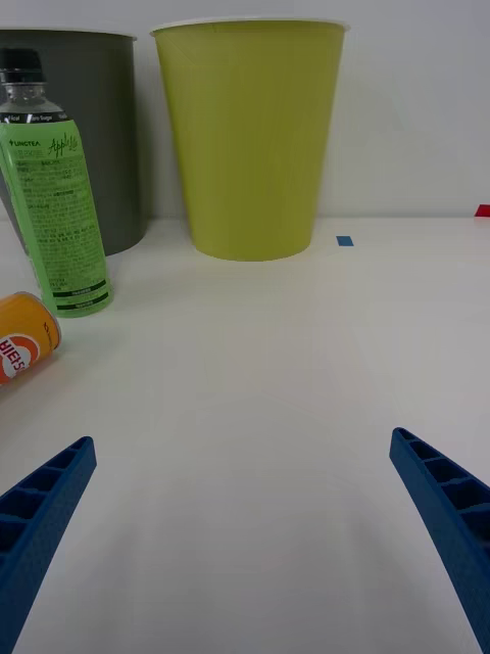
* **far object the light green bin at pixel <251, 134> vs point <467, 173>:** Point <467, 173>.
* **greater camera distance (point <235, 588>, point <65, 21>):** Point <65, 21>.
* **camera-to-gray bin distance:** 0.42 meters.
